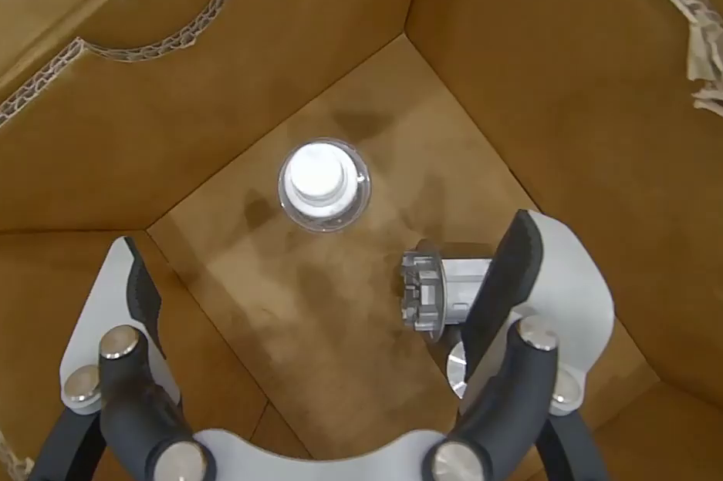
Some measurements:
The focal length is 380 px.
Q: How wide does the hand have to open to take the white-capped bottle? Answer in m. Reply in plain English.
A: Roughly 0.062m.
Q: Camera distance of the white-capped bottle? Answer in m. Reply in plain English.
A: The depth is 0.248m.
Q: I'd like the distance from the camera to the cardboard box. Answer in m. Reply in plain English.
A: I'd estimate 0.151m.
